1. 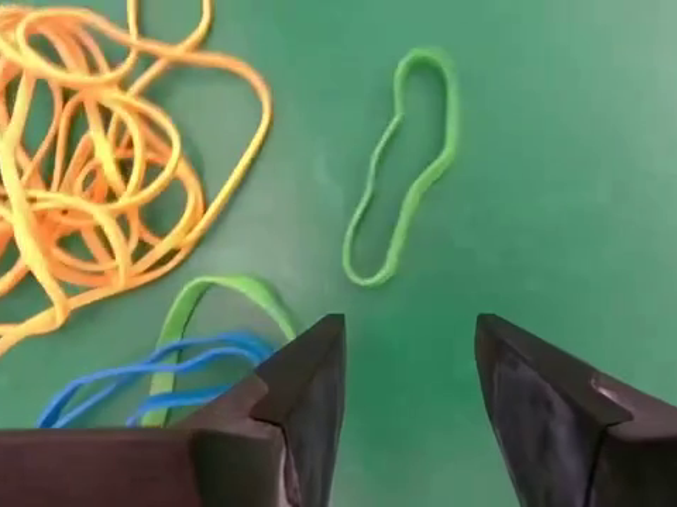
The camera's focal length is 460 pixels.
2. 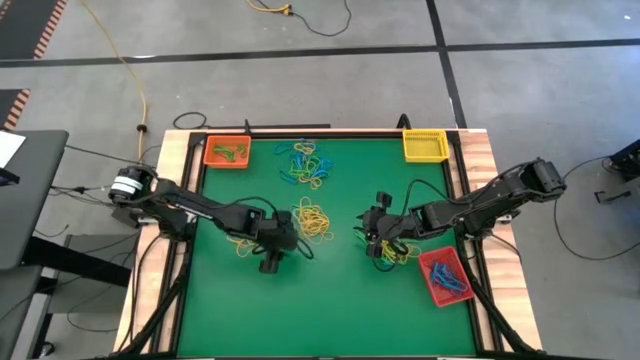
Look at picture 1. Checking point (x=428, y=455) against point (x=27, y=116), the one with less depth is point (x=428, y=455).
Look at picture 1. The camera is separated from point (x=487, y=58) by 15 centimetres.
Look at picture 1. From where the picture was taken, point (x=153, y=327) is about 14 centimetres away.
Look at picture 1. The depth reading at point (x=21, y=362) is 14 centimetres.
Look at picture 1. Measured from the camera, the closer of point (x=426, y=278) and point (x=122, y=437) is point (x=122, y=437).
